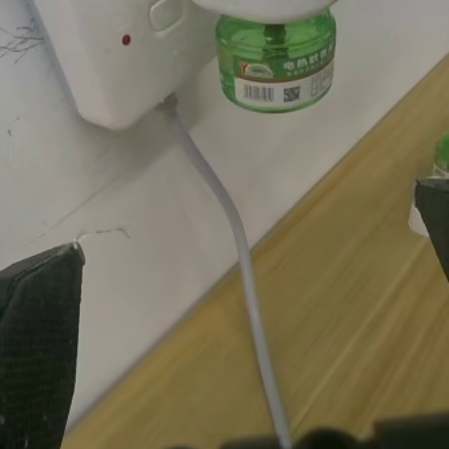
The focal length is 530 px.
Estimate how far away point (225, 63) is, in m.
0.187
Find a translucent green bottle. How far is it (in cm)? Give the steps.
Position in the image: (276, 67)
Opposite edges: (220, 66), (333, 60)
Size in pixels = sqrt((333 - 220)^2 + (66 - 60)^2) = 113 px
True size ≈ 4.1 cm
Distance from the camera = focal length * true size / size in pixels = 530 * 4.1 / 113 = 19.2 cm
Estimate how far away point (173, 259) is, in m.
0.322
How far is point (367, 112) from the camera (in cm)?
48.0
